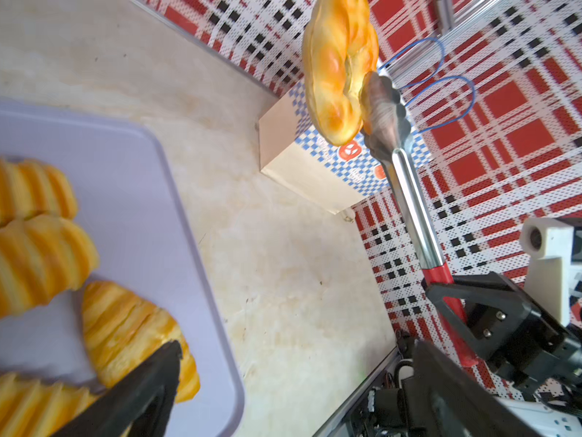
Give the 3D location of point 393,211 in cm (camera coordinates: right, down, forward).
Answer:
(33.0, -2.1, 78.5)

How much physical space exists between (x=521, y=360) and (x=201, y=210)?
1.296 ft

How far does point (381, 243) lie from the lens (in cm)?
80.4

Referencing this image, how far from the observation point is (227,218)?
404mm

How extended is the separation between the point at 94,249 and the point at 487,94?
88.8 cm

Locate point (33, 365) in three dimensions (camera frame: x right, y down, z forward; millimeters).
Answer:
(-202, 108, 199)

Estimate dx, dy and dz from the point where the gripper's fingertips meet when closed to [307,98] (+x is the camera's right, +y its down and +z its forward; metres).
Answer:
(0.011, -0.130, 0.081)

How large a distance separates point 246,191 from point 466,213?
60.1 centimetres

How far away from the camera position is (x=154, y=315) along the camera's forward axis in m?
0.24

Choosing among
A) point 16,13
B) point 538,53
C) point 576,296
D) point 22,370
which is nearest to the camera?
point 22,370

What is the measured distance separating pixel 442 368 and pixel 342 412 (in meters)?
0.45

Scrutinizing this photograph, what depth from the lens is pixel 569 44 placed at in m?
0.55

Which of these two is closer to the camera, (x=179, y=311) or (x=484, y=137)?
(x=179, y=311)

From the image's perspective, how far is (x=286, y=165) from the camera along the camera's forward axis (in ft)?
1.68

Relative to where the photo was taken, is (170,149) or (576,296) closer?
(576,296)

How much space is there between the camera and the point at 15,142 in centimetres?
24.1

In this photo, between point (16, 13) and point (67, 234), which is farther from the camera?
point (16, 13)

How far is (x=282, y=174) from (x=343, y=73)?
0.37 m

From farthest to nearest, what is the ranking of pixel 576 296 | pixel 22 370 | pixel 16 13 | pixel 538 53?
pixel 538 53
pixel 16 13
pixel 576 296
pixel 22 370

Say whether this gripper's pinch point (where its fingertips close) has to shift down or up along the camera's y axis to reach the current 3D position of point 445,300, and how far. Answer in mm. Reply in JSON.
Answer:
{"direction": "down", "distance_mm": 28}

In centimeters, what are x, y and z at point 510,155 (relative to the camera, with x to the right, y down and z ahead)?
(55.9, -15.0, 61.0)

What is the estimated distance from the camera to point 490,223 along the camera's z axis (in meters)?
0.63

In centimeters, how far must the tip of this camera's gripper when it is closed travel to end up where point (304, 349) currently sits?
36.3

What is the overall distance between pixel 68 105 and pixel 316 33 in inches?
12.08

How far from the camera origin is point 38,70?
0.924 feet

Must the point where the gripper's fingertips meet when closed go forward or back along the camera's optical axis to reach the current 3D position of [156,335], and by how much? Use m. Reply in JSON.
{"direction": "forward", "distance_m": 0.131}

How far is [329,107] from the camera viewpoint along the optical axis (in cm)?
17.1
